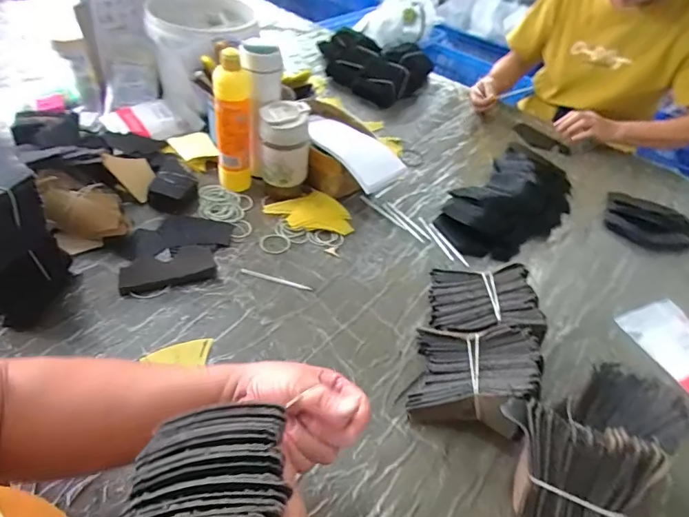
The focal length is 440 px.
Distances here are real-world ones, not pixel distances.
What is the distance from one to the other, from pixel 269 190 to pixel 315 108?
19.4cm

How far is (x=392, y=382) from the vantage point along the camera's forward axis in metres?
0.564

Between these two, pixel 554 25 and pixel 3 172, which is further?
pixel 554 25

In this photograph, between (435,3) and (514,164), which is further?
(435,3)

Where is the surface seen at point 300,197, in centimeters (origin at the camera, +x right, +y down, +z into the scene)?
(-7.9, -10.9, 79.4)

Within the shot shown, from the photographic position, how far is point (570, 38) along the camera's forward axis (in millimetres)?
1050

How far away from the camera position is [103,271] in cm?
61.5

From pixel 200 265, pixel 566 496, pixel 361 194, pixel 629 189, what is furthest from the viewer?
pixel 629 189

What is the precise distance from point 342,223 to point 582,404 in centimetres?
44.1

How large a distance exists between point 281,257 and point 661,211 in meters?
0.747

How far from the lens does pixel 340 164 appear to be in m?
0.750

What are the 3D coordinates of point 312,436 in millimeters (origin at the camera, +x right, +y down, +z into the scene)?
(-25, 138, 343)

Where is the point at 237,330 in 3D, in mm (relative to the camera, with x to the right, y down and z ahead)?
(-142, 95, 585)

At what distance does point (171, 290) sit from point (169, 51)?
0.452m

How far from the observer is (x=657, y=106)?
3.436 ft

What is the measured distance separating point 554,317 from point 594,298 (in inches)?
4.00

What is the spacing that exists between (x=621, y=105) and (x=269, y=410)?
116.3 centimetres

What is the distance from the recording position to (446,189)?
88.8 centimetres

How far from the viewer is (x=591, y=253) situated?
791mm

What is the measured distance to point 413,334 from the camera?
2.027 ft

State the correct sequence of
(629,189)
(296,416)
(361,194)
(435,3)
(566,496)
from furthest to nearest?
(435,3) → (629,189) → (361,194) → (566,496) → (296,416)

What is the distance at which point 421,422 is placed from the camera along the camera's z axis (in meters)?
0.529

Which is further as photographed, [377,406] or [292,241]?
[292,241]
